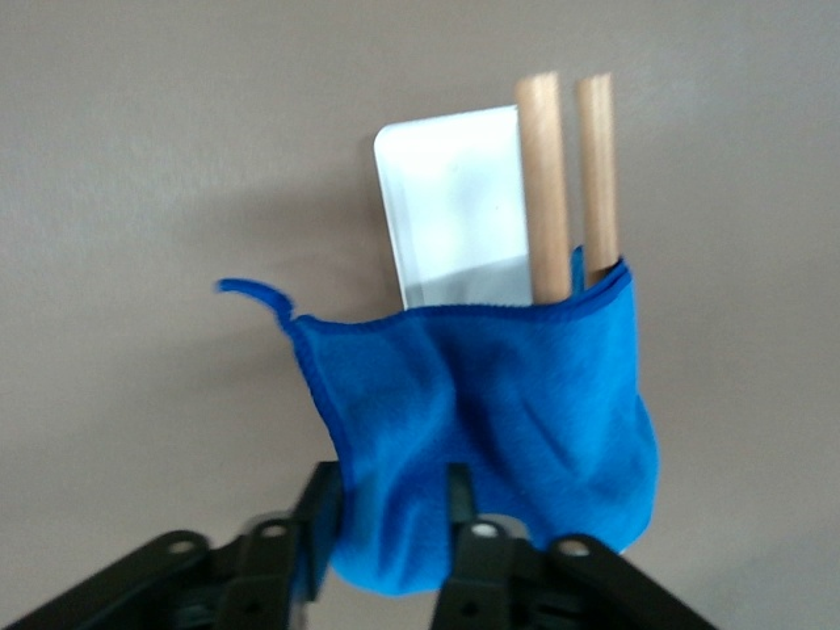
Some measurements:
The bright blue towel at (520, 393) is on the left or the right of the end effector? -> right
